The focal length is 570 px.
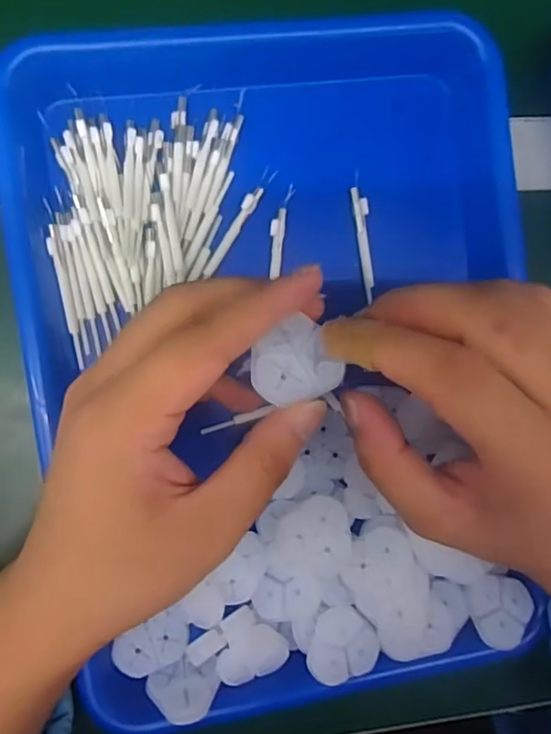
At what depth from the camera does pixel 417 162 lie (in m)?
0.304

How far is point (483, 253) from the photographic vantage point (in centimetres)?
30.3

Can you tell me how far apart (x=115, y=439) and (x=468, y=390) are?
116 millimetres

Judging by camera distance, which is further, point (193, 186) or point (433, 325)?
point (193, 186)

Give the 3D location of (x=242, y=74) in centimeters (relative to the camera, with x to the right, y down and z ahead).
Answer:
(-1.7, -14.8, 29.2)

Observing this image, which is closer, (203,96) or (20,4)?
(203,96)

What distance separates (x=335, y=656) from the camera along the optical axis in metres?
0.280

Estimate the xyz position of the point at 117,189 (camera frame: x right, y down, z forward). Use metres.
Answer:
(-0.077, -0.086, 0.277)

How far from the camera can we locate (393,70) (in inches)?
11.60

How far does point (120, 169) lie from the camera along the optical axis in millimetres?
279

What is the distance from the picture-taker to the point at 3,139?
258 millimetres

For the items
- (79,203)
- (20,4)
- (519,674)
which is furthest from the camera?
(20,4)

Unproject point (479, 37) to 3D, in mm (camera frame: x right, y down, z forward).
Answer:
(100, -162, 285)

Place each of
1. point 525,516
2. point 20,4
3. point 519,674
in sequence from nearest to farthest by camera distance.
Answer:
point 525,516
point 519,674
point 20,4

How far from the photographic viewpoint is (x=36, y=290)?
262mm

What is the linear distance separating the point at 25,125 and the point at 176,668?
276mm

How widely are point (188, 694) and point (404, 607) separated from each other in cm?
11.4

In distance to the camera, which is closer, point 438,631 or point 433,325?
point 433,325

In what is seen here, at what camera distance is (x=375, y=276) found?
0.307 metres

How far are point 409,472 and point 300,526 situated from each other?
77 millimetres

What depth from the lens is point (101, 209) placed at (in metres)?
0.275

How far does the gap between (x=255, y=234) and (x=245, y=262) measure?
0.015 m
